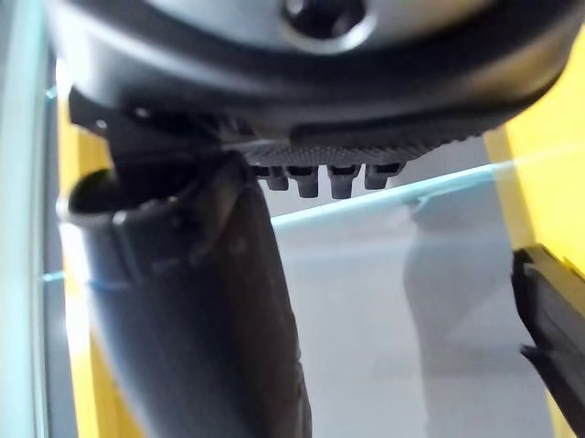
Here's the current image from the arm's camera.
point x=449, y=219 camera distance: 16 cm
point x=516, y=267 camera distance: 8 cm
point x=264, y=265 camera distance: 7 cm
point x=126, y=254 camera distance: 5 cm
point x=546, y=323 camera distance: 7 cm
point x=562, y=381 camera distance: 7 cm
